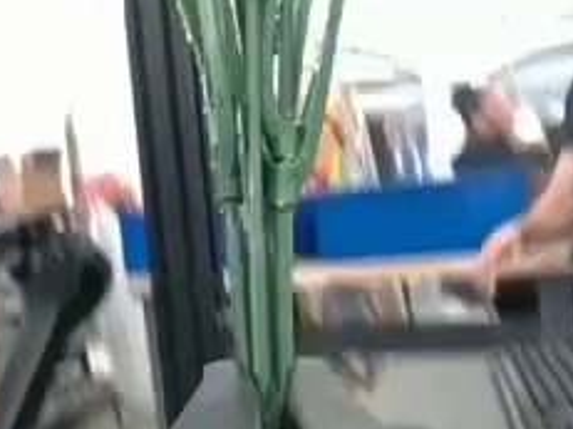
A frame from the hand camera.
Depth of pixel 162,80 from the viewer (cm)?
47.1 cm

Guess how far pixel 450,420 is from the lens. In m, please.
1.009 m

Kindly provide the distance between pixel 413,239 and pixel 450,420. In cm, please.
117.1 cm

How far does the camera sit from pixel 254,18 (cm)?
10.7 cm

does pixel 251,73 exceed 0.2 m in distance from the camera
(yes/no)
no

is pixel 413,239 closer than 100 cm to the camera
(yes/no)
no

